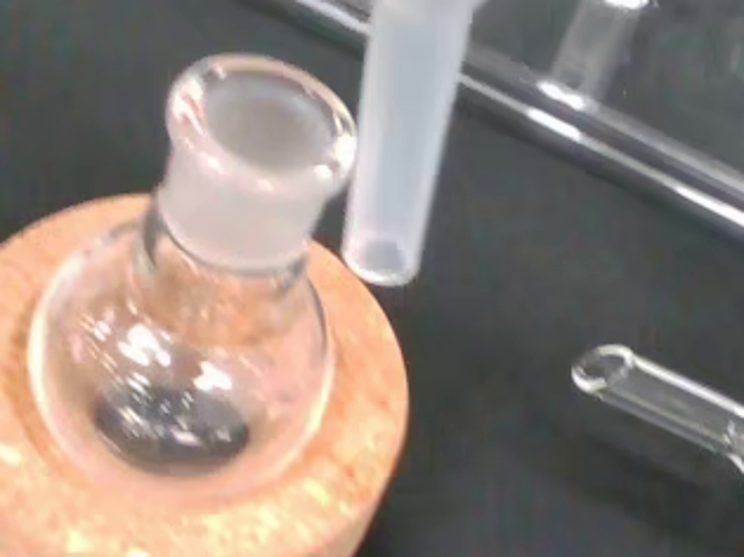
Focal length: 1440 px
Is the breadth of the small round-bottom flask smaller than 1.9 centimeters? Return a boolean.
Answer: False
